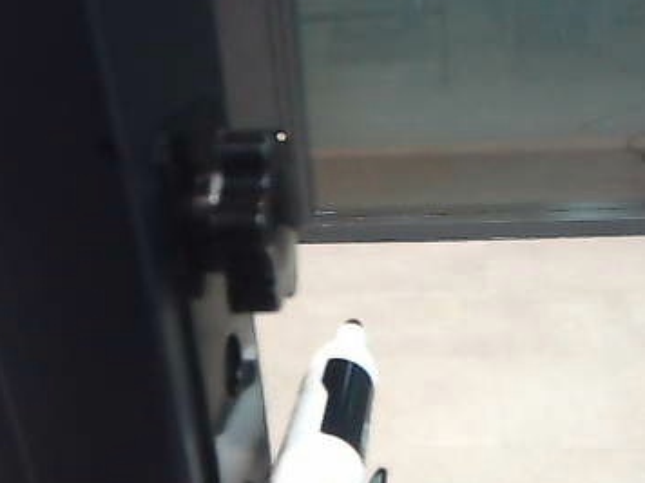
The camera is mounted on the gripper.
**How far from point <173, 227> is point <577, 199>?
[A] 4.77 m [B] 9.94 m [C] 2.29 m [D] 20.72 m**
C

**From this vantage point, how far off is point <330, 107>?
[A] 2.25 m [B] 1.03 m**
A

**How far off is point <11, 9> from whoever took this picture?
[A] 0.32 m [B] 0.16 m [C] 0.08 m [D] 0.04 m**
C

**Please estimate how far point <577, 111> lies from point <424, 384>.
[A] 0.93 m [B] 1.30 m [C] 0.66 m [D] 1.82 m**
A

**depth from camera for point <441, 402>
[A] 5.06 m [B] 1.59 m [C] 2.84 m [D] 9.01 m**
B

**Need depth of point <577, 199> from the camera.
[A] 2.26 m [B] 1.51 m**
A

